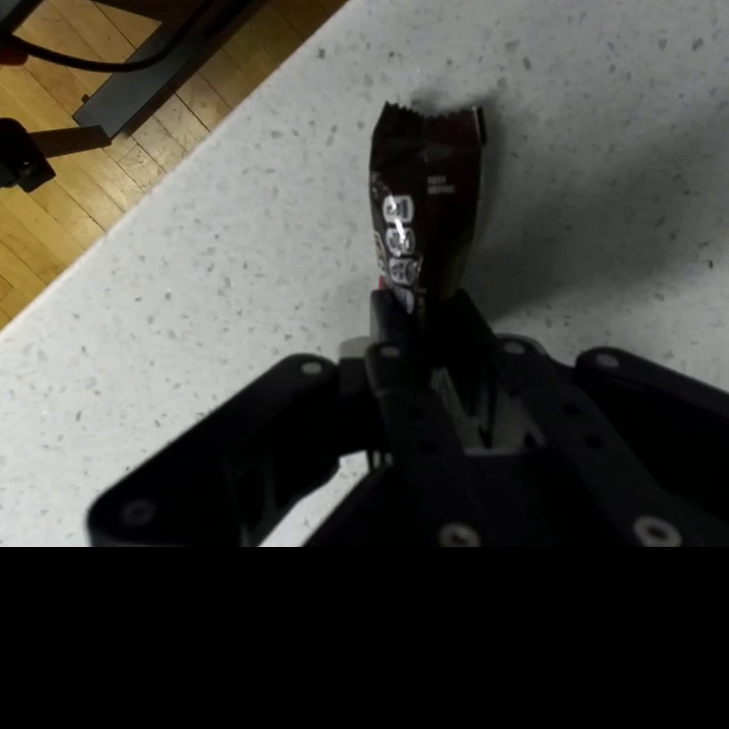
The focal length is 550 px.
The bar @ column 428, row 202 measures 3 centimetres across.
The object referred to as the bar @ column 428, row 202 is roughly 5 centimetres long.
